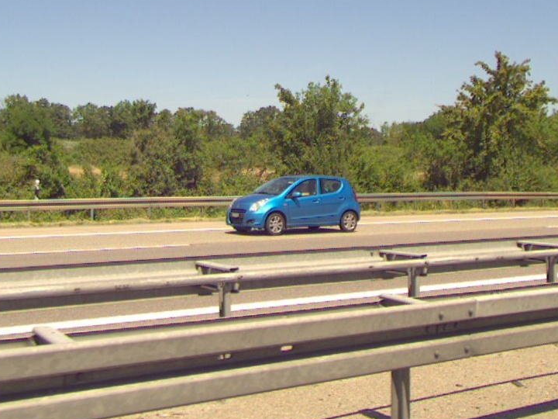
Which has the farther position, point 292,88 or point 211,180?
point 292,88

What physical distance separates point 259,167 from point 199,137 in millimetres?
3069

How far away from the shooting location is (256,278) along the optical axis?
667 cm

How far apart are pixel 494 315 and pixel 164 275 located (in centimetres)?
231

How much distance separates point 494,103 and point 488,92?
2.33ft

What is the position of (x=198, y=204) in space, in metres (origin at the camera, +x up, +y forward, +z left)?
(0.17, 25.80, 2.78)

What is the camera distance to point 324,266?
6.39 m

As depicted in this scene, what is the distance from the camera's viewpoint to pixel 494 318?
4375 millimetres

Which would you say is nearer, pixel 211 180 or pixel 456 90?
pixel 211 180

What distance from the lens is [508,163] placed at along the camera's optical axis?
125 feet

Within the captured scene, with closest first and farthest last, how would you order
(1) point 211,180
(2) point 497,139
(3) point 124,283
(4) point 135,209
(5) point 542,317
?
(5) point 542,317 → (3) point 124,283 → (4) point 135,209 → (1) point 211,180 → (2) point 497,139

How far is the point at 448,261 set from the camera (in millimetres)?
8044

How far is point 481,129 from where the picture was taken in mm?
37656

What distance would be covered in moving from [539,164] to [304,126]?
14.8m

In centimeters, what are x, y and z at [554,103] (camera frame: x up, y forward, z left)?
(603, 4620, -1589)

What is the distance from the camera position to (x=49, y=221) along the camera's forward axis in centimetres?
2091

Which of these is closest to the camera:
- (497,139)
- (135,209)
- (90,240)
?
(90,240)

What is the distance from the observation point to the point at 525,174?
126 feet

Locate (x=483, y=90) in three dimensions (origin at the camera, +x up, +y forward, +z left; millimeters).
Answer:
(5735, 38965, -10074)

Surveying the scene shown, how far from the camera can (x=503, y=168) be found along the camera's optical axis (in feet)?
123

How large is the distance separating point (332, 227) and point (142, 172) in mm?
10916

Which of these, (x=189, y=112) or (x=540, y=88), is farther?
(x=540, y=88)

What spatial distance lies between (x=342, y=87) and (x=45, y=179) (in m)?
13.5
